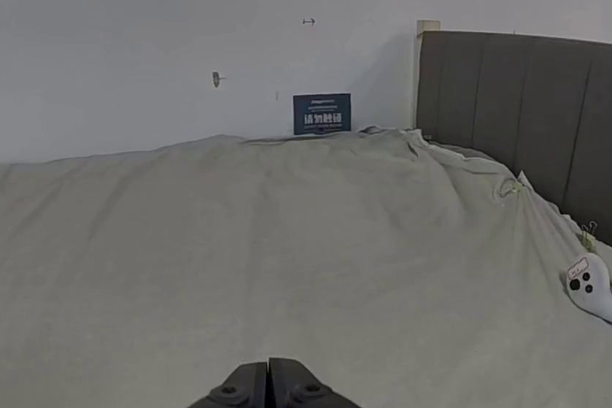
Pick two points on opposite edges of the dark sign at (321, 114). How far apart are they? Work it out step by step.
Real size: about 17.3 cm
Endpoints: (294, 115), (350, 113)
Apparent size = sqrt((350 - 294)^2 + (115 - 113)^2) = 56 px
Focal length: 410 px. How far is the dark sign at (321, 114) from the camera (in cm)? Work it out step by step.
Distance = focal length * real size / apparent size = 410 * 17.3 / 56 = 126.7 cm
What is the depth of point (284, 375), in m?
0.095
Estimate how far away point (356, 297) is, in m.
0.460
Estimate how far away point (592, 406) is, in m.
0.271
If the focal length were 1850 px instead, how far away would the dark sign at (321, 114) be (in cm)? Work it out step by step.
Distance = focal length * real size / apparent size = 1850 * 17.3 / 56 = 571.5 cm
